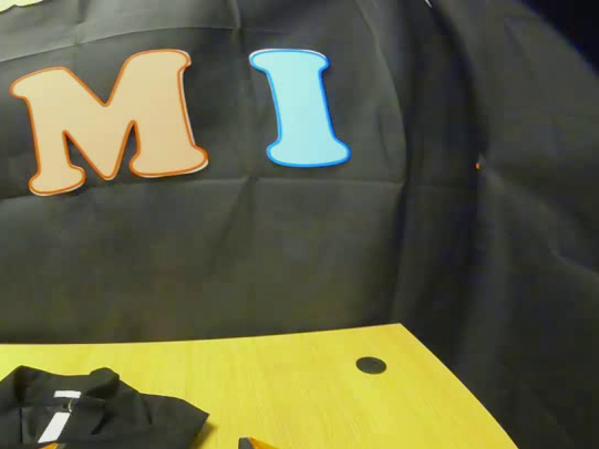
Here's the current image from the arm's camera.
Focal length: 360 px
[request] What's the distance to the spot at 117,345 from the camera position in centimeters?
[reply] 59 centimeters
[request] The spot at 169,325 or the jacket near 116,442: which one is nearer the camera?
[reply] the jacket near 116,442
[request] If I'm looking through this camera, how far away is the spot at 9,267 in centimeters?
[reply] 57 centimeters
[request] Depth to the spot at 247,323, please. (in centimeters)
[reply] 71 centimeters
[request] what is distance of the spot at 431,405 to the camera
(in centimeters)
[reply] 48 centimeters
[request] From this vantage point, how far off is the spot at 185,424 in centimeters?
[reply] 36 centimeters
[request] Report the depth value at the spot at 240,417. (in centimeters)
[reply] 42 centimeters
